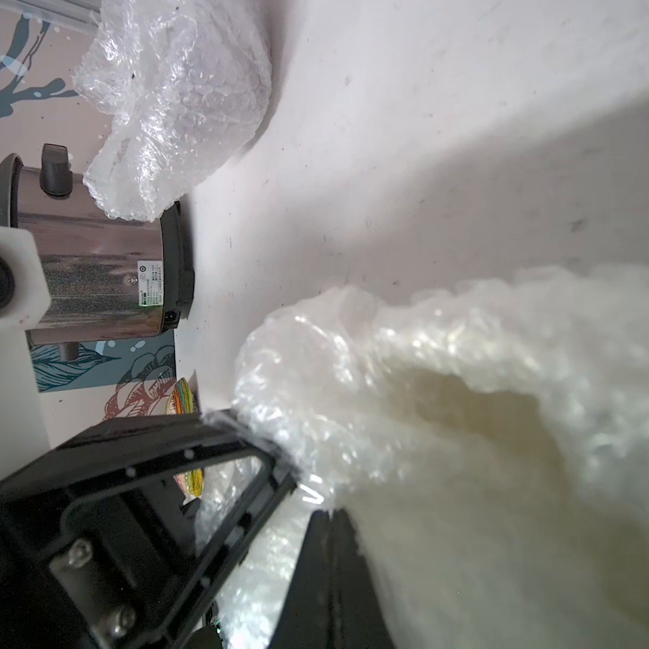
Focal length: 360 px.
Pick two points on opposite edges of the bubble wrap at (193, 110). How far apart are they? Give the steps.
True span ≈ 11.3 cm
Edge pixels: (100, 110), (265, 110)
Span in pixels = 265 - 100 = 165 px
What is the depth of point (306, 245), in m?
0.220
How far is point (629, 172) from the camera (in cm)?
8.8
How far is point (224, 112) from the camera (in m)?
0.219
